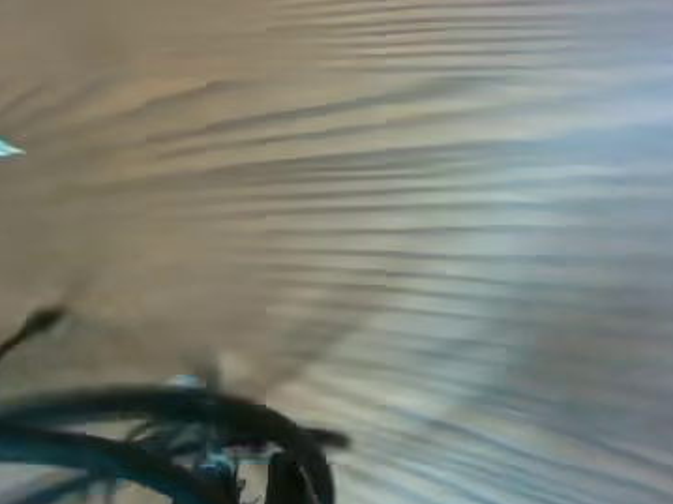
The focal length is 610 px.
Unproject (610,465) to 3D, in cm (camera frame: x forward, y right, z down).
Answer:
(21.3, 9.0, 7.1)

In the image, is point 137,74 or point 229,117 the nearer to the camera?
point 229,117

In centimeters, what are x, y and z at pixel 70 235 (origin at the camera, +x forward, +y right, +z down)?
(31.3, -14.4, -0.9)

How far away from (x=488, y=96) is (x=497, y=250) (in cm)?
5.5

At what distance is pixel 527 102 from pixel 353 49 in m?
0.071

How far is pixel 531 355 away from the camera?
0.223 m

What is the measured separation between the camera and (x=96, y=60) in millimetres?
304

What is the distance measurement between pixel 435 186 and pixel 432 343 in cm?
6.0

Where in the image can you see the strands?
(42, 450)

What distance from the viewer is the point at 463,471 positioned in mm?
232

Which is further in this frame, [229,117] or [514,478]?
[229,117]

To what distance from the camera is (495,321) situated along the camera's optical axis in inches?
8.95

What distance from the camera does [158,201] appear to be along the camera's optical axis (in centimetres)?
28.8

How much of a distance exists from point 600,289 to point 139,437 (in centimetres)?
21.7

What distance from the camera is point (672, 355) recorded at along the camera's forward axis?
0.677ft

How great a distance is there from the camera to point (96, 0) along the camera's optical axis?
0.304 m

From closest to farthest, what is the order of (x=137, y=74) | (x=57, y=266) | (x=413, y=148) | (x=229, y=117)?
(x=413, y=148), (x=229, y=117), (x=137, y=74), (x=57, y=266)

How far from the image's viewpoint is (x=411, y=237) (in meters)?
0.239
